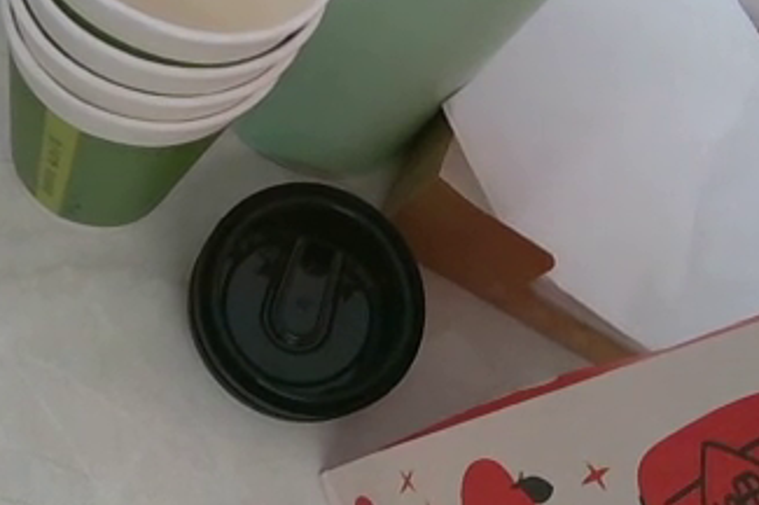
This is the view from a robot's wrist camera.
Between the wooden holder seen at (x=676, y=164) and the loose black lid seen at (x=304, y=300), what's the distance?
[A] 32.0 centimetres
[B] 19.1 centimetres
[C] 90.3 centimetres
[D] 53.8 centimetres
[B] 19.1 centimetres
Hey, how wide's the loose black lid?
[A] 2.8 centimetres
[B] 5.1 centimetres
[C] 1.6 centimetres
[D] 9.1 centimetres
[D] 9.1 centimetres
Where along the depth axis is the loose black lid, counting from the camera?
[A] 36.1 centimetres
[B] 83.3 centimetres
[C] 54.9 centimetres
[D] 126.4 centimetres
[A] 36.1 centimetres
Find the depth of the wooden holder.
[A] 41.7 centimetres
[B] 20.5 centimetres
[A] 41.7 centimetres
